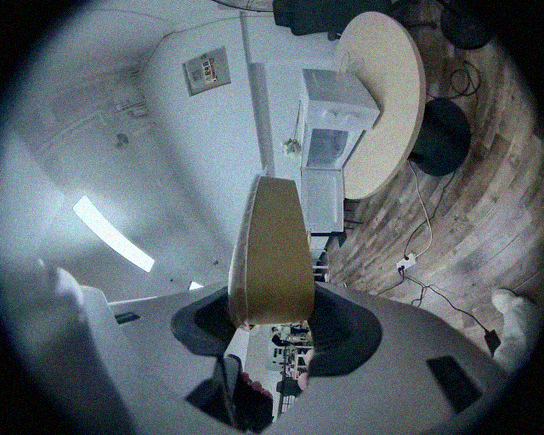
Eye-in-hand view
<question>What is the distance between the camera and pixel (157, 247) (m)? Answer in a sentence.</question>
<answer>It's about 1.78 m away.</answer>
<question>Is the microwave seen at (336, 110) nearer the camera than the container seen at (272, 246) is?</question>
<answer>no</answer>
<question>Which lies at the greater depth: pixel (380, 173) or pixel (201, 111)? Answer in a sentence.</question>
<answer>It would be pixel (201, 111).</answer>
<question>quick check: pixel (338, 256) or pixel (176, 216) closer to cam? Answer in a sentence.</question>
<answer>Pixel (176, 216) is closest.</answer>
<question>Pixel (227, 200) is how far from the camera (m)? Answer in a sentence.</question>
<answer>That's 2.32 m.</answer>
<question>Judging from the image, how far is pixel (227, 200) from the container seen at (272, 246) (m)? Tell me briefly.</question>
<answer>About 2.43 m, straight-line.</answer>
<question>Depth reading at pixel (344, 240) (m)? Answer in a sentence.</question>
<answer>It's 2.37 m away.</answer>
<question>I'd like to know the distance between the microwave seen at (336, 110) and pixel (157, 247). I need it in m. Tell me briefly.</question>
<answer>2.86 m or so.</answer>
